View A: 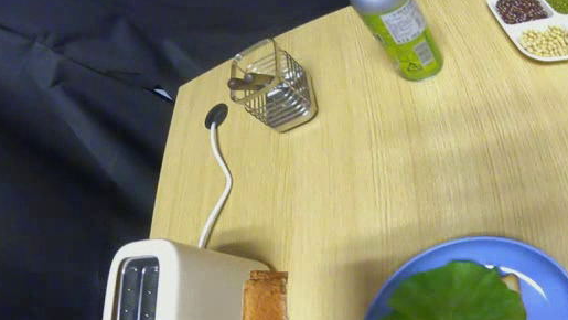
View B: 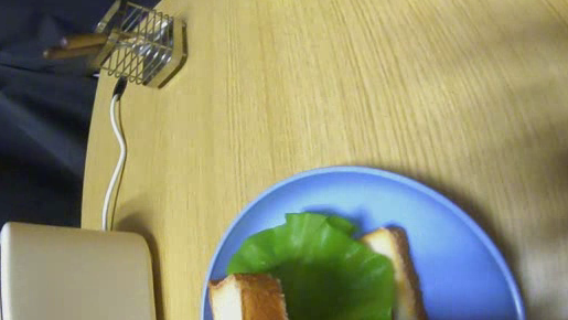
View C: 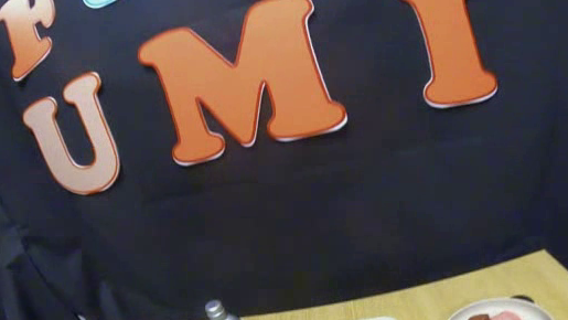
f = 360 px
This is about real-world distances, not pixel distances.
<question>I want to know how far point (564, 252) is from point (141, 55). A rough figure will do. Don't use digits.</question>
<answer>one hundred centimetres</answer>
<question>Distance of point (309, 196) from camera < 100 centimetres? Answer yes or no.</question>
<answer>yes</answer>
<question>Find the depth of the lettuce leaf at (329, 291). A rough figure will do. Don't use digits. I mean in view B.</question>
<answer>seventeen centimetres</answer>
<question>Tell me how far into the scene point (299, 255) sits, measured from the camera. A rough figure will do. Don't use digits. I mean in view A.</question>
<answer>forty-one centimetres</answer>
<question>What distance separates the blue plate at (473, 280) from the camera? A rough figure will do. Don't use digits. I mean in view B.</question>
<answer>fourteen centimetres</answer>
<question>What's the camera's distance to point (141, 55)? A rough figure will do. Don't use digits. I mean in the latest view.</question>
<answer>sixty-three centimetres</answer>
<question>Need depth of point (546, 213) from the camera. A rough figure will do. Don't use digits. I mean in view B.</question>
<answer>fourteen centimetres</answer>
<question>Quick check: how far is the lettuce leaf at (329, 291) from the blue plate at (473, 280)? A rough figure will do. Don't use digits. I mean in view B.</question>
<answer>seven centimetres</answer>
